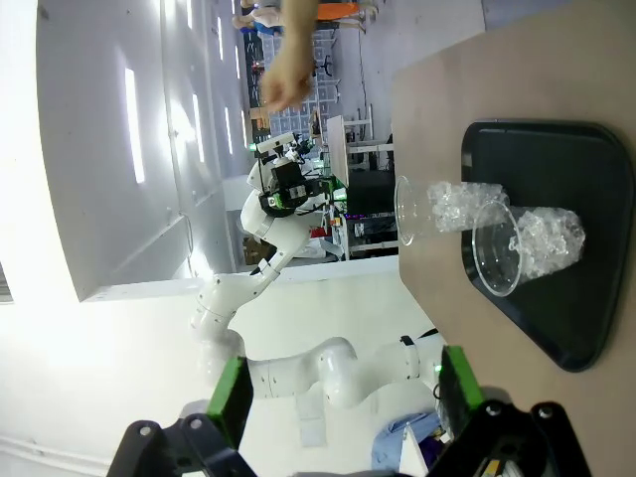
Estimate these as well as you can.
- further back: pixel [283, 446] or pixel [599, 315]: Pixel [283, 446].
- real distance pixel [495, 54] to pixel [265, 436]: 171 centimeters.
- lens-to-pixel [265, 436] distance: 157 centimeters.
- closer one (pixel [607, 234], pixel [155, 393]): Pixel [607, 234].
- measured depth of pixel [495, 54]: 45 centimeters.
